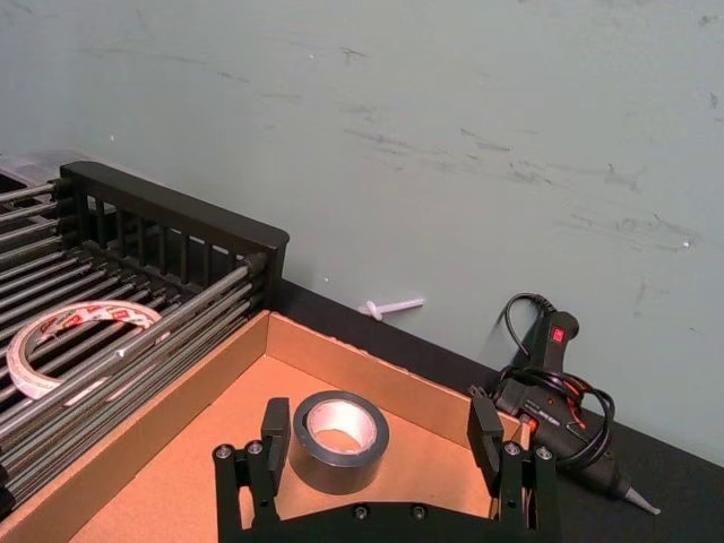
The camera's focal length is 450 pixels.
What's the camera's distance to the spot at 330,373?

roughly 33.3 cm

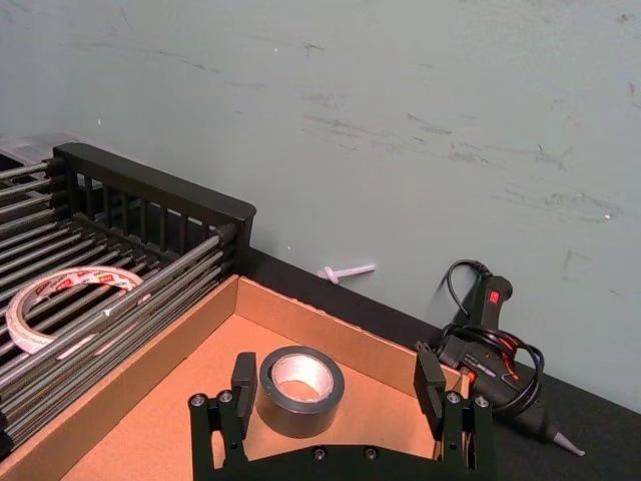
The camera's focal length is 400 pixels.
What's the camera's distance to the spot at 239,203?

roughly 34.7 cm

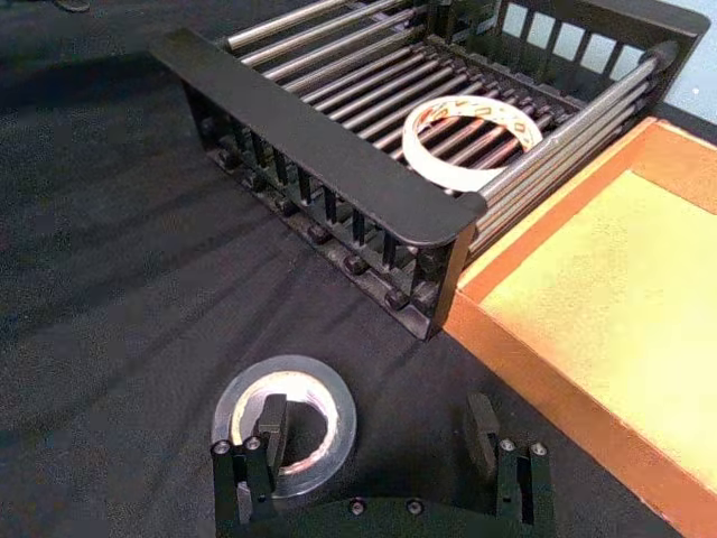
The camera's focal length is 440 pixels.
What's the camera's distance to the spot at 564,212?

roughly 26.2 cm

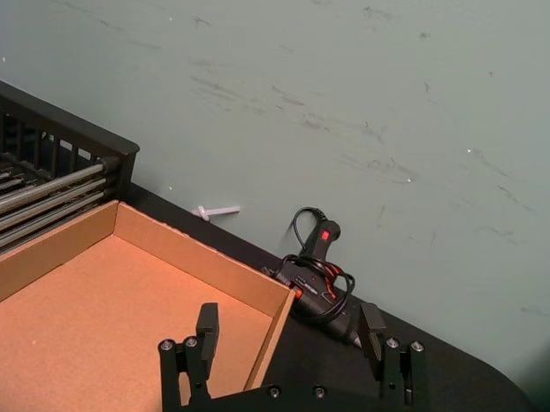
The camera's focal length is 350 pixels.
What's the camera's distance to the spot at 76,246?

roughly 31.4 cm

